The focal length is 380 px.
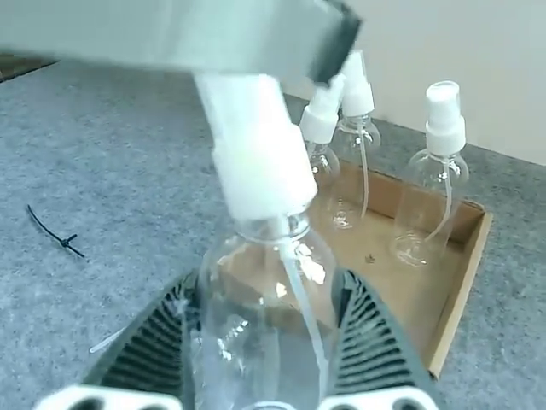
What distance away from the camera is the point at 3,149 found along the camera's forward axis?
1.436 feet

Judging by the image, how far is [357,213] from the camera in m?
0.34

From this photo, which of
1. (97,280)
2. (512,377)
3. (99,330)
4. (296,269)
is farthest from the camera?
(97,280)

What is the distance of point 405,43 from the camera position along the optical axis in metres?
0.43

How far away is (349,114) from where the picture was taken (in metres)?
0.27

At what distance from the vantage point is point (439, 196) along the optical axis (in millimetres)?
261

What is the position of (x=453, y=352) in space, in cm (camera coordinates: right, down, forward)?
(11.2, 9.6, 25.2)

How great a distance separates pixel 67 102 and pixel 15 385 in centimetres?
40.6

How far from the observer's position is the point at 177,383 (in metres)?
0.08

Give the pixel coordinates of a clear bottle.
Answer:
[257,342]

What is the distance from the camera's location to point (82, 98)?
0.53m

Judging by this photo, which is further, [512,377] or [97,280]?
[97,280]

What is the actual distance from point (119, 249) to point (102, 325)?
0.07m

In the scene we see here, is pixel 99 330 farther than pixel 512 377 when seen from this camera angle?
Yes

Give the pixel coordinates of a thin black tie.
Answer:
(54, 235)

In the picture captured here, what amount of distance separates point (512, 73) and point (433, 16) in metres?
0.10

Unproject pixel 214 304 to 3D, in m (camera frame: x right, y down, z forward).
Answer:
(-0.018, 0.026, 0.103)

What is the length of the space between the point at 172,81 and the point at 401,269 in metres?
0.44

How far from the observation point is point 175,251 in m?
0.32
